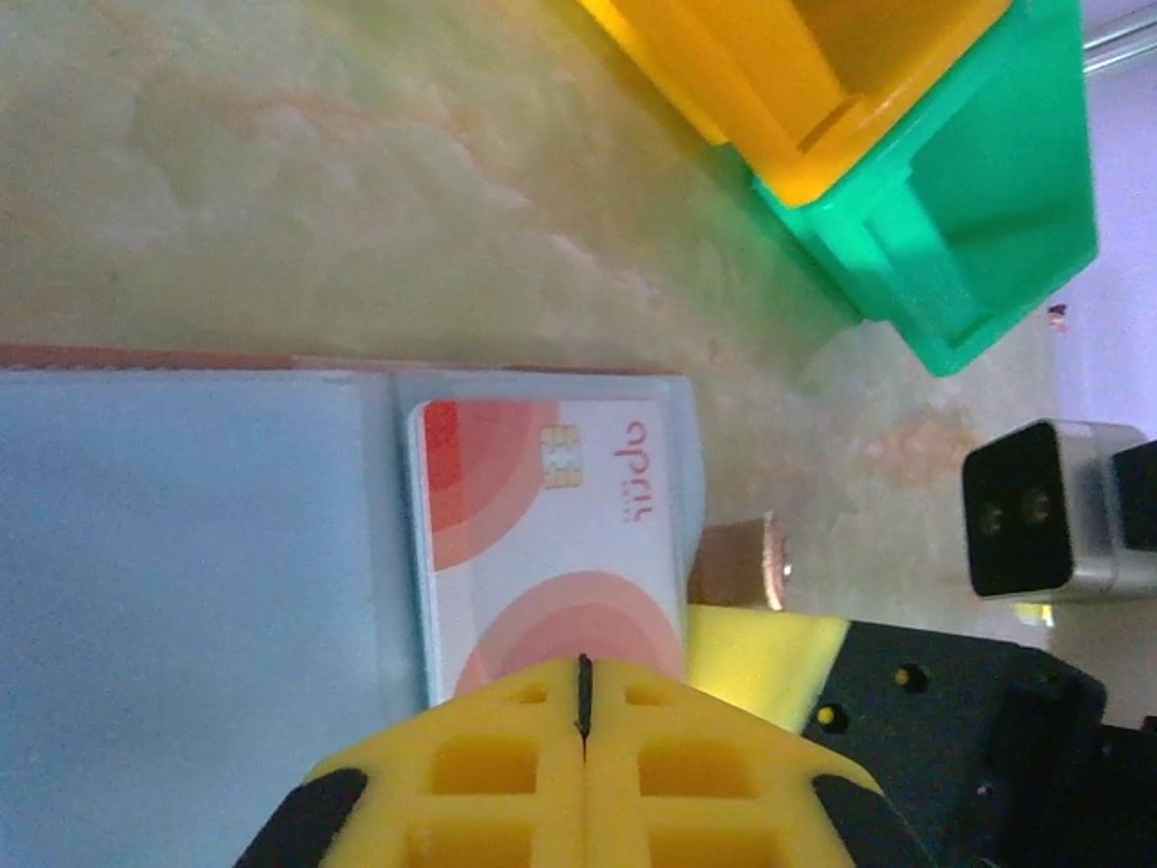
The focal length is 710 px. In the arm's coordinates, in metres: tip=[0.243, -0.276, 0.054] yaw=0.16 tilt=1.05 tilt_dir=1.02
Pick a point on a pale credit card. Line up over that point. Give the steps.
Pale credit card: pixel (543, 525)
Going straight down, the gripper lands at: (463, 642)
Error right in the image ~ 0.015 m
Error up in the image ~ 0.020 m
Image right, in the arm's axes = (cos(yaw), sin(yaw)) = (cos(0.16), sin(0.16)) = (0.987, 0.159)
Image up, in the arm's axes = (-sin(yaw), cos(yaw)) = (-0.159, 0.987)
Move = error right * image right + error up * image up = 0.015 * (0.987, 0.159) + 0.020 * (-0.159, 0.987) = (0.012, 0.022) m
Target = tip + move = (0.243, -0.276) + (0.012, 0.022) = (0.255, -0.254) m
Length of the move = sqrt(0.012**2 + 0.022**2) = 0.025 m
Lined up to begin with (within 0.02 m)? 0.025 >= 0.02, so no
